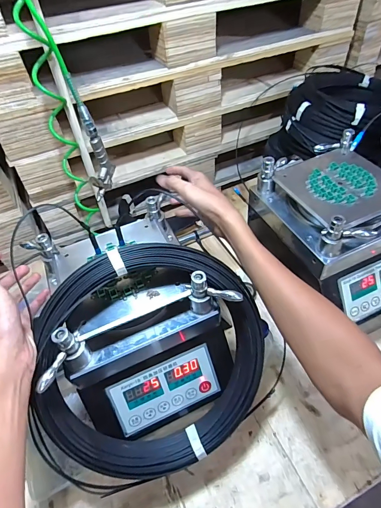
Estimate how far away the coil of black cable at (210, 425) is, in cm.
42.5
